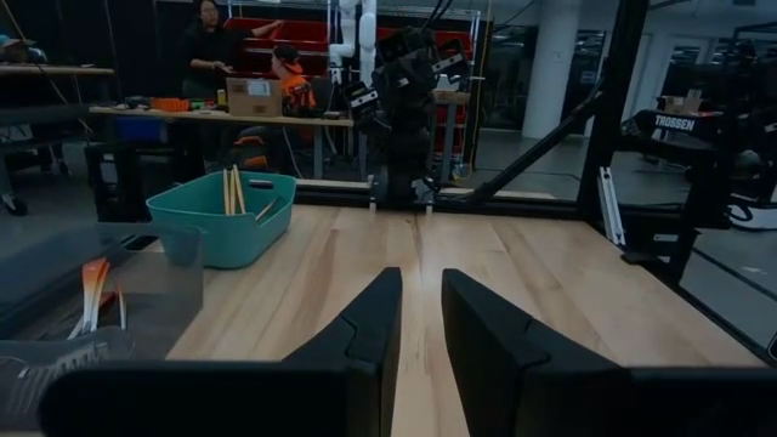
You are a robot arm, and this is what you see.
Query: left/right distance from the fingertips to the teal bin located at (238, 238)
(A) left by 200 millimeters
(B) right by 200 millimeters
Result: (A) left by 200 millimeters
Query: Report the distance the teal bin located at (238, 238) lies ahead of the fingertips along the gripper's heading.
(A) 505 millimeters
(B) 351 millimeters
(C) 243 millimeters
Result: (B) 351 millimeters
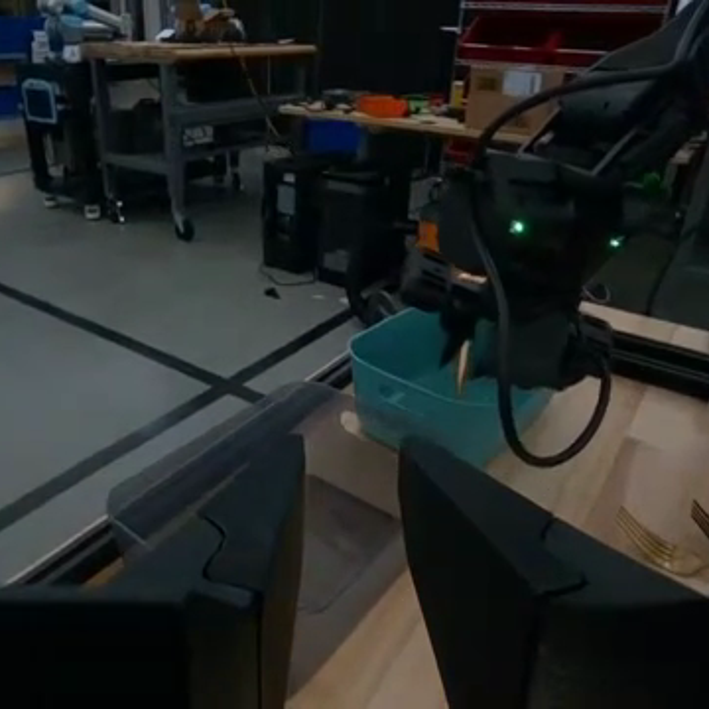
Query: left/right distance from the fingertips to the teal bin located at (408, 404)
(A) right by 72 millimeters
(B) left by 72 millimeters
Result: (A) right by 72 millimeters
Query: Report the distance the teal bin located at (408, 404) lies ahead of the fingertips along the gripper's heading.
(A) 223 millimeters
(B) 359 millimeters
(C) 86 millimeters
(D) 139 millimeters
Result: (B) 359 millimeters
